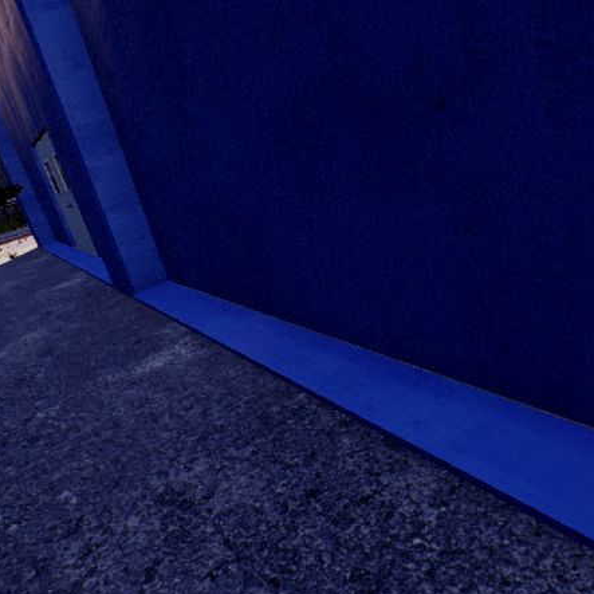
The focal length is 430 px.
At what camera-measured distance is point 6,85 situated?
9.21 metres

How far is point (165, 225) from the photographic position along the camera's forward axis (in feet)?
15.5

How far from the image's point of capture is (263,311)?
3.66 m

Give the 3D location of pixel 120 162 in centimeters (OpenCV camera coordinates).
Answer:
(-205, -153, 490)

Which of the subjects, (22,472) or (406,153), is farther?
(22,472)

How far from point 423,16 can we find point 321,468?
1847mm

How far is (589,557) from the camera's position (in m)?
1.37

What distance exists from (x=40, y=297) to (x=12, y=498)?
17.3 feet

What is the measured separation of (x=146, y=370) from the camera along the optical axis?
3.23 meters

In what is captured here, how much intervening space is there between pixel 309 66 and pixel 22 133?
35.1ft

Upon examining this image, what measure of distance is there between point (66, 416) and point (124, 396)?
418 mm

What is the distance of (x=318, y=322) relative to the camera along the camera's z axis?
120 inches

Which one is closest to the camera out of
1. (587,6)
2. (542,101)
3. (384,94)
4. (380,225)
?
(587,6)

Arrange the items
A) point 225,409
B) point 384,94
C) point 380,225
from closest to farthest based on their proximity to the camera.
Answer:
point 384,94 → point 380,225 → point 225,409

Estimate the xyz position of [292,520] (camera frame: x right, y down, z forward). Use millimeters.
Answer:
(-19, 908, 1669)

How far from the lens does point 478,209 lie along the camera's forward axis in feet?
6.03

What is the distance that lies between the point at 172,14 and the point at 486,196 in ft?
8.28

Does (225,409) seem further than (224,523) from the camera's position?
Yes

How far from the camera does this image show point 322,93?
2.24 meters

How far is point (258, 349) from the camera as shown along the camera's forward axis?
10.1 ft

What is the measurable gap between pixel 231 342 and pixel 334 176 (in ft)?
4.96

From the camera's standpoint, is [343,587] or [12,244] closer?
[343,587]

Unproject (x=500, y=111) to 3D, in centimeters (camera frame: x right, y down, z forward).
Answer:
(70, -63, 164)
